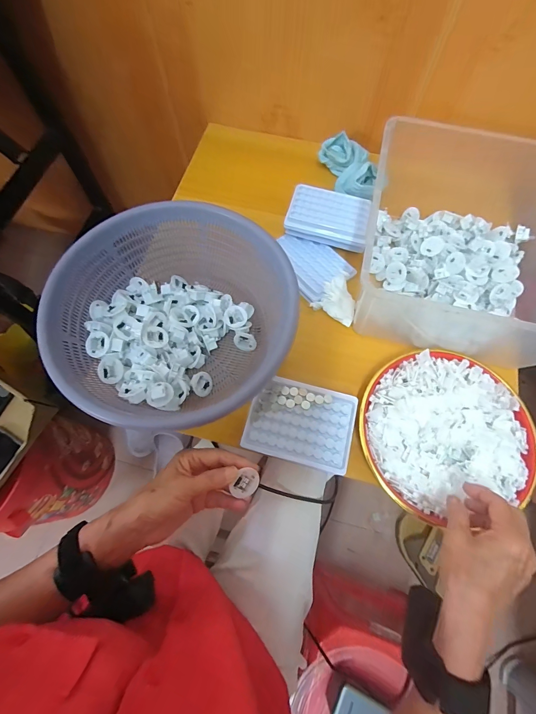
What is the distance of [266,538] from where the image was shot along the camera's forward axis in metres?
0.41

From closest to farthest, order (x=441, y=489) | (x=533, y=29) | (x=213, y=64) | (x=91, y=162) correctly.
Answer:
(x=441, y=489) < (x=533, y=29) < (x=213, y=64) < (x=91, y=162)

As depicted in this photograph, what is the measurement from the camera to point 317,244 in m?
0.51

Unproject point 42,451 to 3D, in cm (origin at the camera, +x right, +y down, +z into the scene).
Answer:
(-41.7, 17.5, 58.1)

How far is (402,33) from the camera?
448mm

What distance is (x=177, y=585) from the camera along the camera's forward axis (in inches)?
13.60

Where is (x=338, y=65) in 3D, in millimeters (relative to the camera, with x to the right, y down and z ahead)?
(113, -466, 502)

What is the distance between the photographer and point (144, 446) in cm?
86.6

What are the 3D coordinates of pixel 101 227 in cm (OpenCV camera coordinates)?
(-20.2, -15.7, 38.1)

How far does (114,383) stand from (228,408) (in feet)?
0.53

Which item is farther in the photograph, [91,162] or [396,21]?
[91,162]

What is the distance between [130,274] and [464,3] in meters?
0.57

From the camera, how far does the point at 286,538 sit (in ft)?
1.29

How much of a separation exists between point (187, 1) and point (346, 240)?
0.43 metres

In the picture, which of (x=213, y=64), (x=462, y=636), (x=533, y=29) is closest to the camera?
(x=462, y=636)

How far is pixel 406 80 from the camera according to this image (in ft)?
1.61

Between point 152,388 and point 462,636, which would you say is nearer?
point 462,636

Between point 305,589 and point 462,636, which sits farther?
point 305,589

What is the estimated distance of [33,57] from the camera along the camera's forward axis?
1.839 feet

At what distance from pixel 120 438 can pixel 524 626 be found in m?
1.07

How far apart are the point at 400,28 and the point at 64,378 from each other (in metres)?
0.64

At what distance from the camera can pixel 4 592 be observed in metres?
0.27

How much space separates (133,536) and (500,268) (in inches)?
23.08
